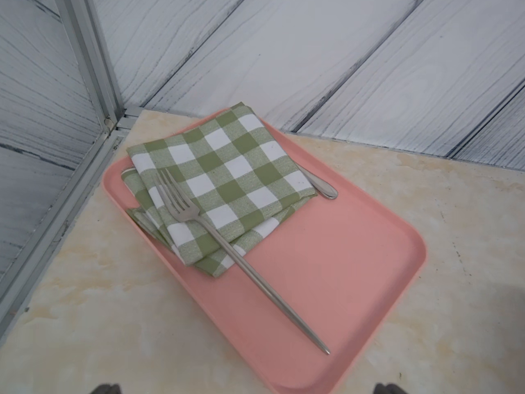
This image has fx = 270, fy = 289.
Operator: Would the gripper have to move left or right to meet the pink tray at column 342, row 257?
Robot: right
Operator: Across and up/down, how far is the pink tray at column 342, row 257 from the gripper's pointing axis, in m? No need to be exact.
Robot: It's 0.11 meters to the right and 0.06 meters down in the gripper's frame.
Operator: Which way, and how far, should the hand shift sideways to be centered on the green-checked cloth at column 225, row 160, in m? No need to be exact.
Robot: About 0.01 meters to the left.
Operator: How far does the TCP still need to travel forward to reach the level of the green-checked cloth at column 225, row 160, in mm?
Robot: The green-checked cloth at column 225, row 160: 257 millimeters.
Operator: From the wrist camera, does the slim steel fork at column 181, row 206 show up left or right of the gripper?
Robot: left
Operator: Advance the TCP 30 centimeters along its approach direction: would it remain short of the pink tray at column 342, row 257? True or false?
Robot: False
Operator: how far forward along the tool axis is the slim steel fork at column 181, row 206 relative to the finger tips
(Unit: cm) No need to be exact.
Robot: 20 centimeters more.
